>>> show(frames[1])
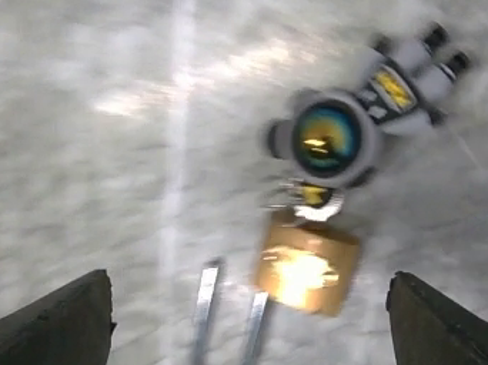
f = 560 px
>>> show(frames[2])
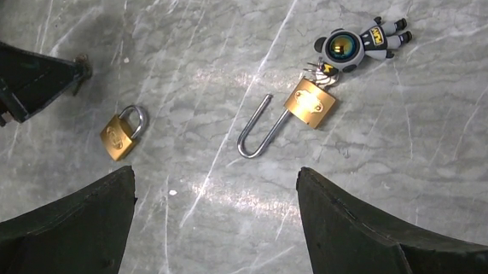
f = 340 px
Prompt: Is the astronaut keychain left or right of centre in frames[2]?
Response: Right.

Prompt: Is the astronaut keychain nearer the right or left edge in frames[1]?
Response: Right.

